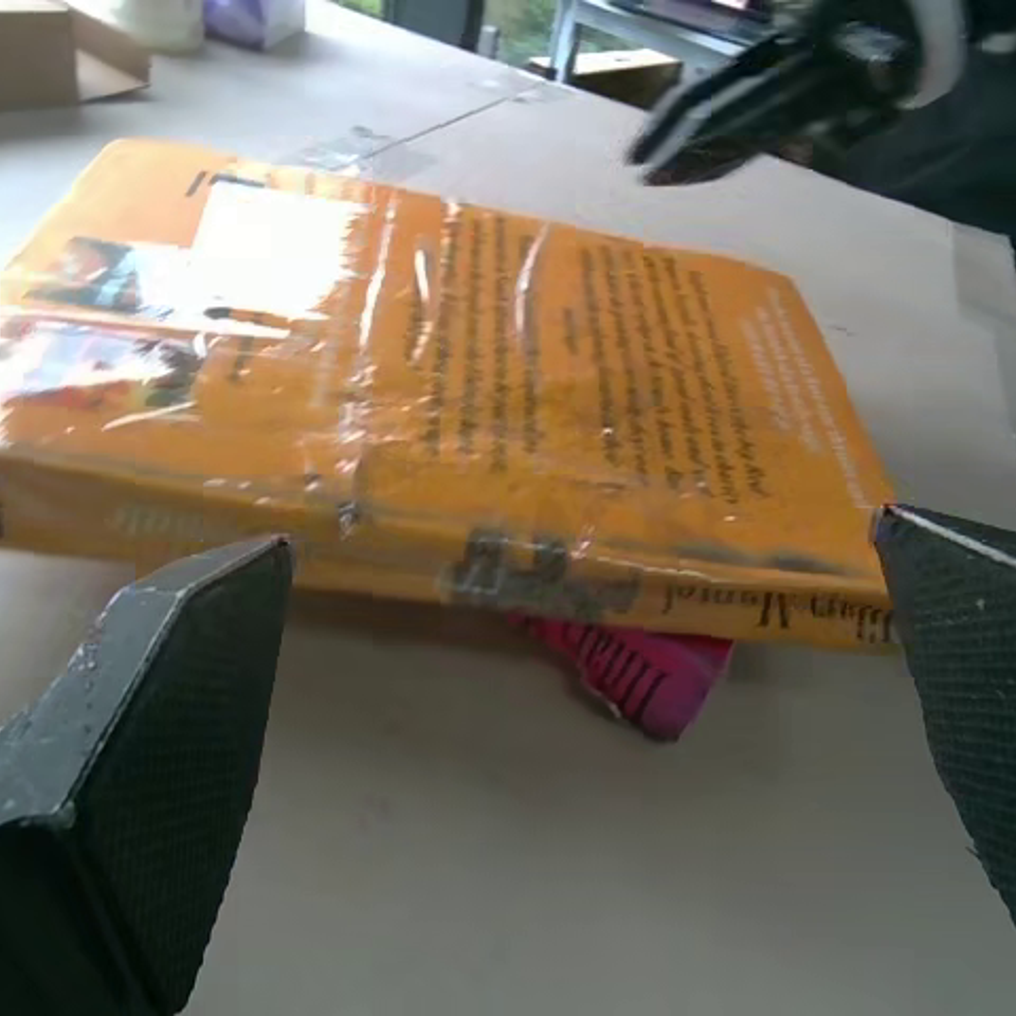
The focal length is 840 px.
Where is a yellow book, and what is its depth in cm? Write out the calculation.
Position in the image: (487, 407)
Edge pixels: (0, 334), (871, 448)
Apparent size = √((871 - 0)² + (448 - 334)²) = 878 px
True size ≈ 20.8 cm
Depth = focal length × true size / apparent size = 840 × 20.8 / 878 = 19.9 cm
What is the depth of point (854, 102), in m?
0.271
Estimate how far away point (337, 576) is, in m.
0.164
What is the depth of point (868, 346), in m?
0.390
